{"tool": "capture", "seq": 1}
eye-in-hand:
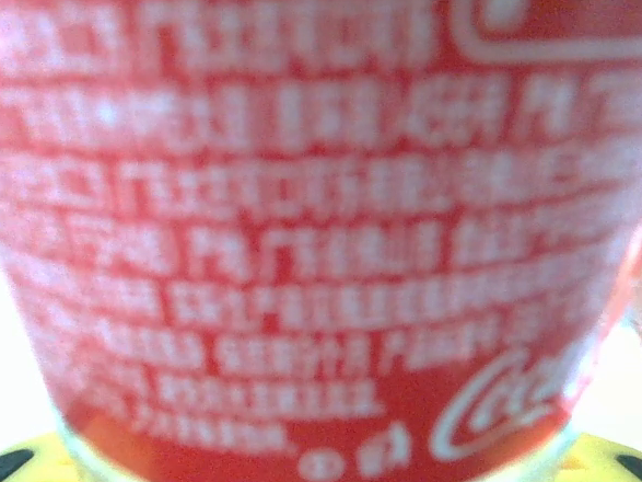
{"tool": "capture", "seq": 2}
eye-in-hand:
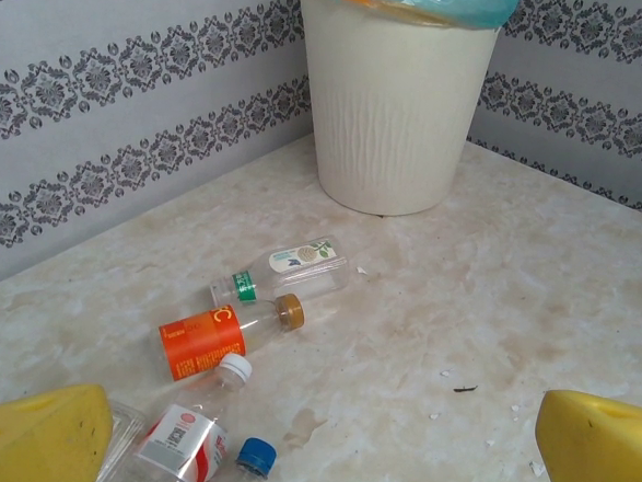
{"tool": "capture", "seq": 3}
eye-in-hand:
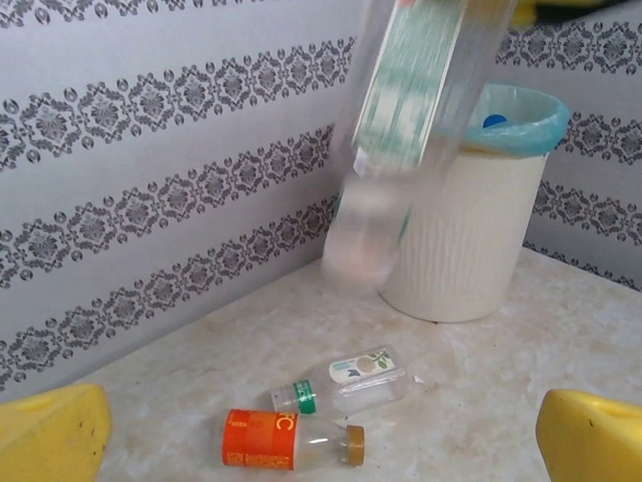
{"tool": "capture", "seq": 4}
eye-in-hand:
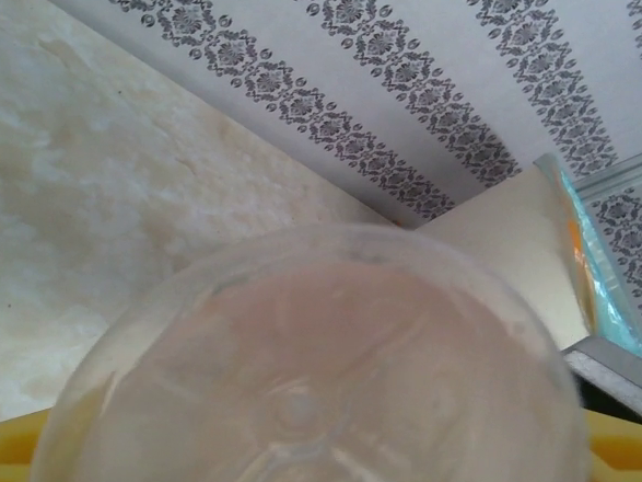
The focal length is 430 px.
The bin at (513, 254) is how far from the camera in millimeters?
476 mm
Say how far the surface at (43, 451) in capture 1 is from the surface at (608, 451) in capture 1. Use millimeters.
85 mm
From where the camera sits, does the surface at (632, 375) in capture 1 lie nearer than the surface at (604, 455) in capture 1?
Nope
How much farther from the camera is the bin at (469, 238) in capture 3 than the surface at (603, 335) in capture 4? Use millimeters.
115 mm
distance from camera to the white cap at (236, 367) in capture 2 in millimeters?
412 mm
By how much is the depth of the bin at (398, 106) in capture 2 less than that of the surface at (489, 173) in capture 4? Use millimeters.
248 mm
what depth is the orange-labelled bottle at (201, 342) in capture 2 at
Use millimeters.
421 mm
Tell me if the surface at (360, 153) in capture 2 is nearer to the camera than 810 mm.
Yep
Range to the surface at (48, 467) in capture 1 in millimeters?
59 mm
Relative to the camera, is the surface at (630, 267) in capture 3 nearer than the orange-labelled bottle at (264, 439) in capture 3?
Nope
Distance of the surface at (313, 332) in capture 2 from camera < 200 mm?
Nope
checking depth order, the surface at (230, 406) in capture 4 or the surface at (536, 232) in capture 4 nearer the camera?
The surface at (230, 406) in capture 4
